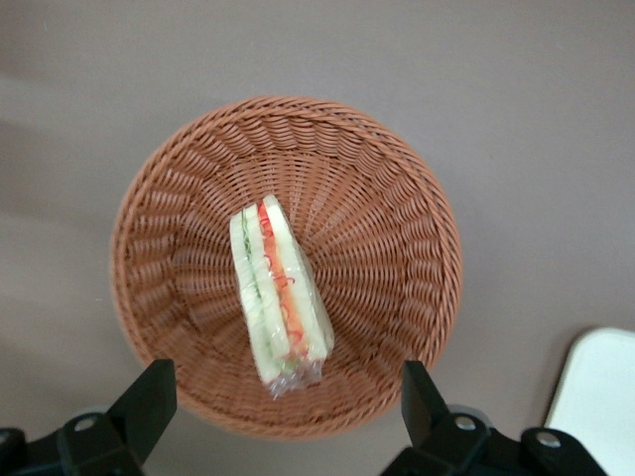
(1) Measure how far the cream tray located at (600, 397) and the round reddish-brown basket located at (397, 198) are from each other. In cm, please.
Solution: roughly 29.9 cm
(2) Which is farther out, the wrapped sandwich located at (280, 297) or the round reddish-brown basket located at (397, 198)?
Solution: the round reddish-brown basket
(3) Could you estimate how far the cream tray located at (600, 397) is from the camera (cm)?
Solution: roughly 39.1 cm
(4) Depth reading at the point at (598, 433) (cm)?
Solution: roughly 39.7 cm
(5) The point at (611, 321) — depth (cm)?
Solution: roughly 38.2 cm
(6) What is the depth value of the point at (107, 111) (cm)?
Solution: roughly 35.2 cm
